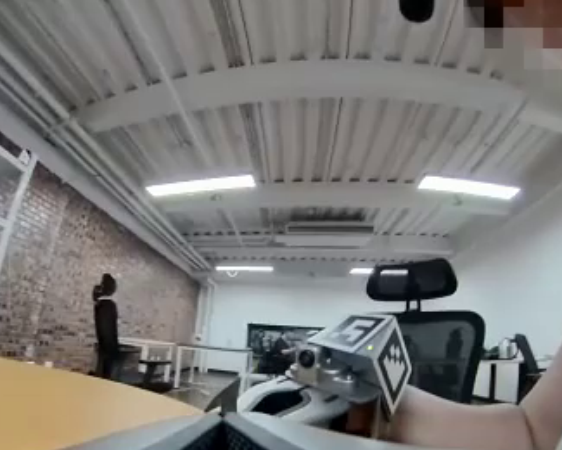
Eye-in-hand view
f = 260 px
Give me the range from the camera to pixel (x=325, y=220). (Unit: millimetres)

4578 mm.

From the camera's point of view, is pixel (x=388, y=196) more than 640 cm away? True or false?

false

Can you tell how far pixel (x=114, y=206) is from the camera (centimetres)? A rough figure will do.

Approximately 313 cm.

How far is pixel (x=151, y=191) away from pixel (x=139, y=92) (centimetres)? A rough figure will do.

Just about 101 cm.

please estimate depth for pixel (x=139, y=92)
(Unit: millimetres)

The depth is 2103 mm.

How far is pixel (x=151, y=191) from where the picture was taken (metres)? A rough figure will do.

Estimated at 2.63 m.

